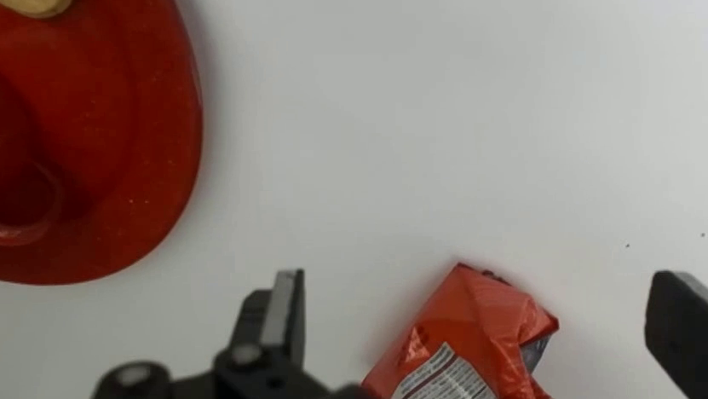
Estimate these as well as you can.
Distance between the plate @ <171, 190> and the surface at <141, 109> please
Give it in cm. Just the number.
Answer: 4.4
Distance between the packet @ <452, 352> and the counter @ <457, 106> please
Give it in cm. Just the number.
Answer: 11.7
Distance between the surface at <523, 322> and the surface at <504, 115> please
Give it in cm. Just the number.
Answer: 10.2
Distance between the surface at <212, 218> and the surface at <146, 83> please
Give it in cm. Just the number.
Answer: 8.2
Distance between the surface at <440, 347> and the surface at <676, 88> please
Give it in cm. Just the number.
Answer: 15.7
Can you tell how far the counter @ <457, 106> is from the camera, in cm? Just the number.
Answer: 28.8
